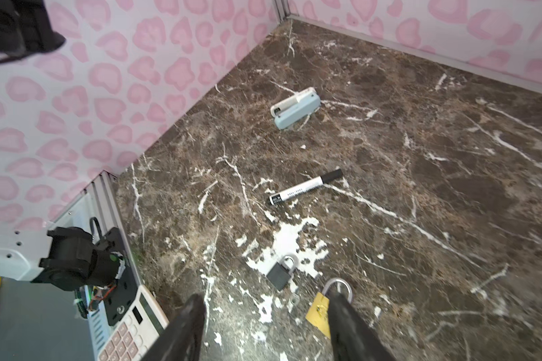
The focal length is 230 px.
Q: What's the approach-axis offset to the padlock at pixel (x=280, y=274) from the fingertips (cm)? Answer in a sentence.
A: The padlock at pixel (x=280, y=274) lies ahead of the gripper tips, along the gripper axis, by 19.2 centimetres.
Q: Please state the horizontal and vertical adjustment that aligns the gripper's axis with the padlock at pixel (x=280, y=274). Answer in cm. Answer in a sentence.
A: The alignment correction needed for the padlock at pixel (x=280, y=274) in gripper coordinates is 2.9 centimetres right and 20.3 centimetres down.
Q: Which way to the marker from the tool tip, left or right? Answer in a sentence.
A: In this image, the marker sits on the gripper's right.
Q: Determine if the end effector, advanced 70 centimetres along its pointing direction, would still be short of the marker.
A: no
